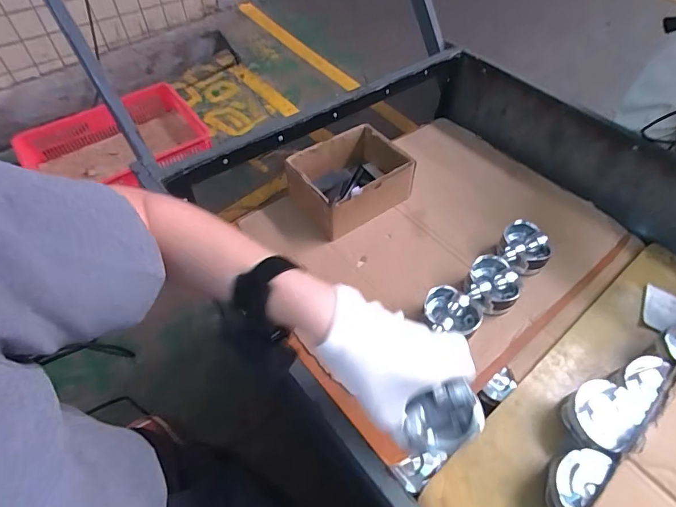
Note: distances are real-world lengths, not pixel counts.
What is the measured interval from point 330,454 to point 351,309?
0.965 feet

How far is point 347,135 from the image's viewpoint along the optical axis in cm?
79.0

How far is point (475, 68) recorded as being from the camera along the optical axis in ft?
2.82

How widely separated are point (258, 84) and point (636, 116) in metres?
1.56

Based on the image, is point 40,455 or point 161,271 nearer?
point 40,455

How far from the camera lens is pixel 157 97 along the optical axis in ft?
5.71

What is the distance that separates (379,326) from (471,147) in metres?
0.68

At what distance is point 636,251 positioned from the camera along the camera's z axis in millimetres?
716

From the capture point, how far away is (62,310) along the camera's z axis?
0.23 meters

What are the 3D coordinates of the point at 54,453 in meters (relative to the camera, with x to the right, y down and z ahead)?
(-0.150, 0.106, 0.222)

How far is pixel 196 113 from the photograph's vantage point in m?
1.78

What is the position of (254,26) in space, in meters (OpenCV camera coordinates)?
(-0.430, -1.178, 2.123)

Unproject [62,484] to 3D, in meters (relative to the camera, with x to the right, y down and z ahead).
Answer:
(-0.146, 0.123, 0.222)

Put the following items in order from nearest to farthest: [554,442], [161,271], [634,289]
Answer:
[161,271] < [554,442] < [634,289]

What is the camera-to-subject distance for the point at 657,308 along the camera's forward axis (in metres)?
0.64

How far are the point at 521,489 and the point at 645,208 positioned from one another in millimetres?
572

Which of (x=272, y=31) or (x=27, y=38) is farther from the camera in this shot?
(x=272, y=31)

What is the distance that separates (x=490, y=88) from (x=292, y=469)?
83.1cm

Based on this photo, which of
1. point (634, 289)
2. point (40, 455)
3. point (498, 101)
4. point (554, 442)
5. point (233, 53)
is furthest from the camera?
point (233, 53)

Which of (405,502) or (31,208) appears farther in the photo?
(405,502)

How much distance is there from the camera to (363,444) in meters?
0.40

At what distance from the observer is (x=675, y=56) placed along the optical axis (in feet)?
2.29

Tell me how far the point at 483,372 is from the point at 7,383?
550 millimetres
